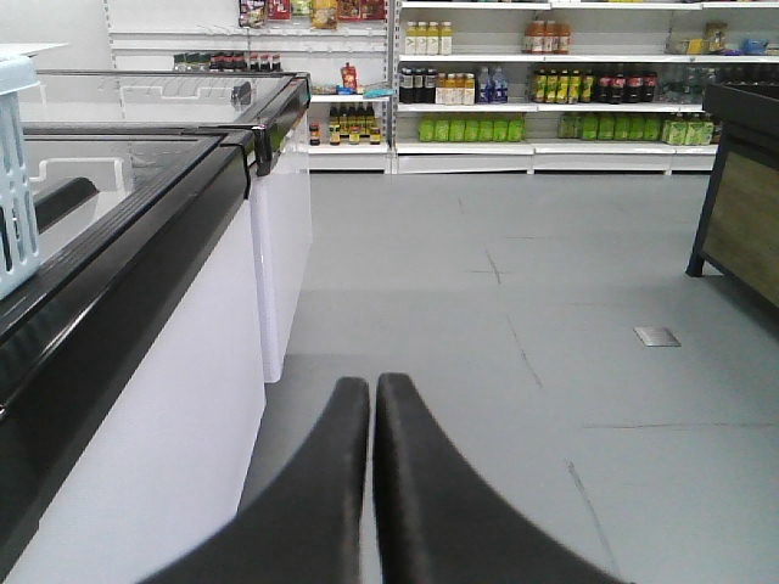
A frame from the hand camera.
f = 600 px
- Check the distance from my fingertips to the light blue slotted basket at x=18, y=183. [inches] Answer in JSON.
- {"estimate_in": 14.8}
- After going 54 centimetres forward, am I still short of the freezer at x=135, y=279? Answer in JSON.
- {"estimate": false}
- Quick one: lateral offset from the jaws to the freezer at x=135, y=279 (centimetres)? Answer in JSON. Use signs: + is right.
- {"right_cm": -17.8}
